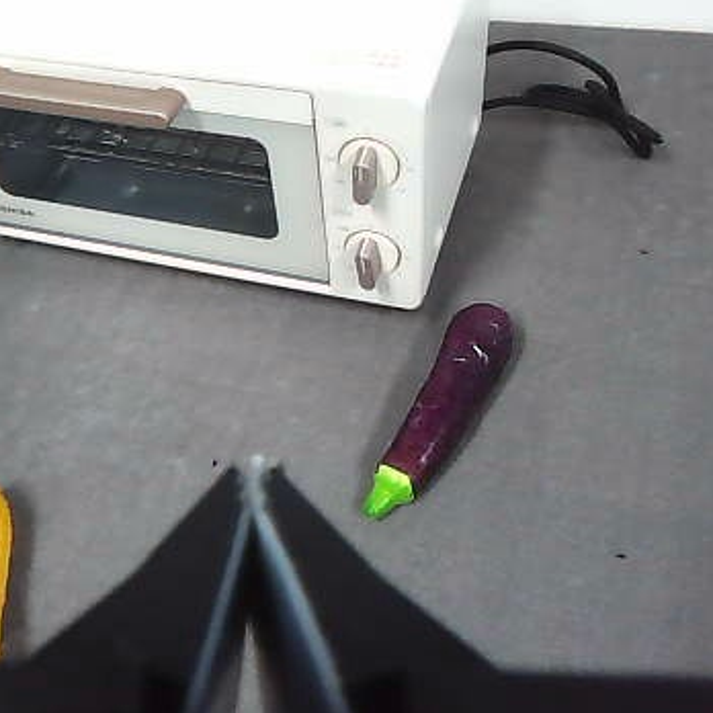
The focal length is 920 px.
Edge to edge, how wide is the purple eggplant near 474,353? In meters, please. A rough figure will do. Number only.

0.04

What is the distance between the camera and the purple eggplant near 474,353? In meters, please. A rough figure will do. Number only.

0.58

